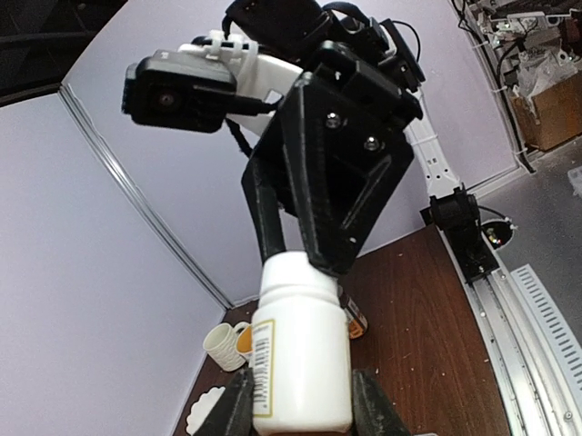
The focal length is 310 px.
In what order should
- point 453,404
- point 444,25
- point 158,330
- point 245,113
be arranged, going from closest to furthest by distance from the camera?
point 245,113, point 453,404, point 444,25, point 158,330

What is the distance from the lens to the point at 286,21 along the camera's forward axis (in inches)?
6.61

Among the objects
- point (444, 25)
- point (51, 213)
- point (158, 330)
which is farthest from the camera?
point (158, 330)

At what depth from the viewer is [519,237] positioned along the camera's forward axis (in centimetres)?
49.0

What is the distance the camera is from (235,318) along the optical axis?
916mm

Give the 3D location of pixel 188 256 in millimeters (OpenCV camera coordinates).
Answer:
(-368, 97, 971)

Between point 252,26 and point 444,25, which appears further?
point 444,25

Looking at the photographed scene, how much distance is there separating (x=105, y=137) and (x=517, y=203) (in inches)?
45.42

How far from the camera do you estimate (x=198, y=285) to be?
98.1 centimetres

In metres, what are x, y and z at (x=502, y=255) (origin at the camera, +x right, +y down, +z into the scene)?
(0.381, 0.053, 0.488)

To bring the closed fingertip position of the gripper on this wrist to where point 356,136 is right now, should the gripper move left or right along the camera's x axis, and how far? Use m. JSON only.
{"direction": "right", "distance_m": 0.024}

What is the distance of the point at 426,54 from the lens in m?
0.581

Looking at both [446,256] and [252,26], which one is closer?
[252,26]

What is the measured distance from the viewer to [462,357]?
0.391 m

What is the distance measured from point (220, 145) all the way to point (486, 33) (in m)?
0.714

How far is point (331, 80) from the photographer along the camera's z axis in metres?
0.133

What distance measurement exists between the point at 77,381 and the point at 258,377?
694mm

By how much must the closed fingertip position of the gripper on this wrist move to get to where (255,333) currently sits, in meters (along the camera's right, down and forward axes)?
(-0.016, -0.018, 0.002)

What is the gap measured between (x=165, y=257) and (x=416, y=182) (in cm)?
77.5

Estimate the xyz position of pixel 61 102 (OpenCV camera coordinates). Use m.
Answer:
(-0.784, -0.413, 0.740)

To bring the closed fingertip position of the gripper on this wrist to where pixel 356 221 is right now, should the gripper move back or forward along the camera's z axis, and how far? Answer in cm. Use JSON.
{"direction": "forward", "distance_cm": 2.1}

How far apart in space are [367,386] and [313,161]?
0.261 ft

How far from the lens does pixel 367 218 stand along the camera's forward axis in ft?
0.387

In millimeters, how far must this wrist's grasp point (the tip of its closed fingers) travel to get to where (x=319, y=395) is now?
20

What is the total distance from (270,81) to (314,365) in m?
0.135

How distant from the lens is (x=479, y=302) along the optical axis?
0.451 meters

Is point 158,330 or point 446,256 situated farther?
point 158,330
